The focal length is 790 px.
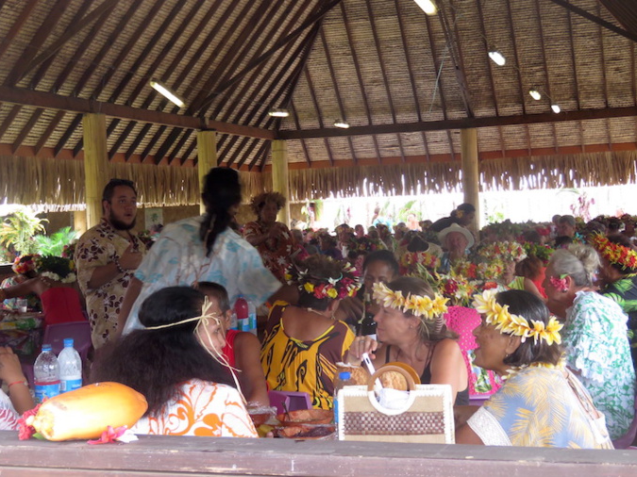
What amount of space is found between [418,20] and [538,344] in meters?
12.5

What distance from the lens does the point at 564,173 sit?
57.3 ft

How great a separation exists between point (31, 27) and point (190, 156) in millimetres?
7833

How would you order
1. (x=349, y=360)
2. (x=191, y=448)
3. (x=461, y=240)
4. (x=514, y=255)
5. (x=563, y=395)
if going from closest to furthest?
(x=191, y=448) → (x=563, y=395) → (x=349, y=360) → (x=514, y=255) → (x=461, y=240)

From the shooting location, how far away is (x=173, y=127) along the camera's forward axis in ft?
51.0

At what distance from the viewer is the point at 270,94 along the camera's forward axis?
1589 cm

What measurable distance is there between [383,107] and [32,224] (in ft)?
24.4

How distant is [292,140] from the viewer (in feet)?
61.4

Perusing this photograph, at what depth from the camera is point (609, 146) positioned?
17.3 meters

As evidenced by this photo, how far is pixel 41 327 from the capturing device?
6621 millimetres

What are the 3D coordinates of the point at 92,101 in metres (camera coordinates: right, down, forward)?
(-3.11, -1.89, 10.87)

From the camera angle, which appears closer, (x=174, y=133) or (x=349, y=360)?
(x=349, y=360)

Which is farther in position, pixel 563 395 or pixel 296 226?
pixel 296 226

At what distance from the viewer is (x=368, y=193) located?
1840 cm

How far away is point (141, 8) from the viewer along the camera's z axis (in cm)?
1059

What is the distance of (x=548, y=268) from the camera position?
473 centimetres

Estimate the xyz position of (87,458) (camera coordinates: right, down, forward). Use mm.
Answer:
(-473, 451, 1618)

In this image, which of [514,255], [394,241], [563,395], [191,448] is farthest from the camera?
[394,241]

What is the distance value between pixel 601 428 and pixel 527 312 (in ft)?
1.63

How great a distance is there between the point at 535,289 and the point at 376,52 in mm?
10069

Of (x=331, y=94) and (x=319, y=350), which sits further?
(x=331, y=94)

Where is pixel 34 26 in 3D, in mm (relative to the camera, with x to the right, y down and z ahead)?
(-3402, -2538, 9464)

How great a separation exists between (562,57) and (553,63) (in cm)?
21
